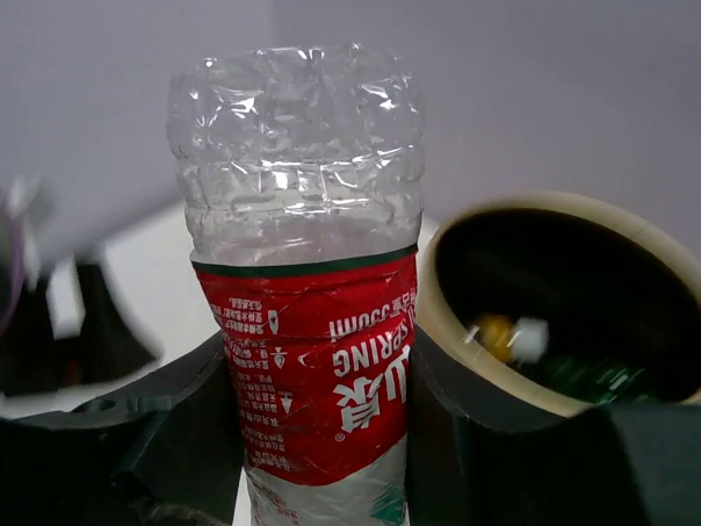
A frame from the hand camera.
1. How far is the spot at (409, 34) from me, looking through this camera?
25.5 in.
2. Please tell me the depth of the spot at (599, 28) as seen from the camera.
19.9 in.
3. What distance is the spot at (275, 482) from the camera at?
4.2 in.
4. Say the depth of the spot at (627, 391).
14.2 in.
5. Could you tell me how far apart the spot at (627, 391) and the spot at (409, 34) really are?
21.0 in.
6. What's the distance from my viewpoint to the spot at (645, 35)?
19.0 in.
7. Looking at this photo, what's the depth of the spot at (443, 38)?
24.4 in.
